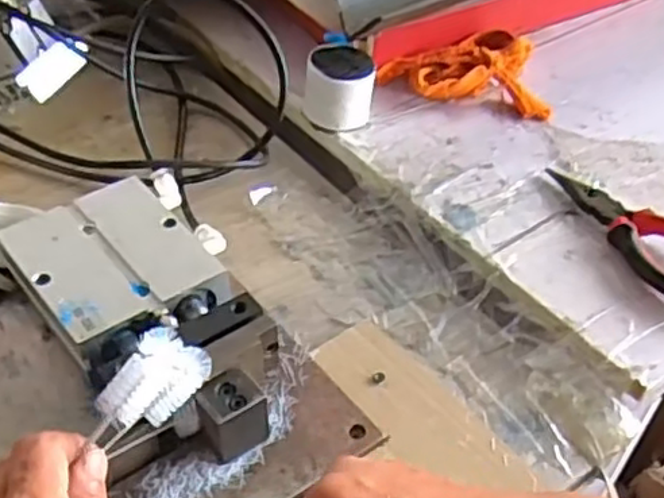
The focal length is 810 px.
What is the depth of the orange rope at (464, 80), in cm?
66.7
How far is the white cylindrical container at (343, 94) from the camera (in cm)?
61.7
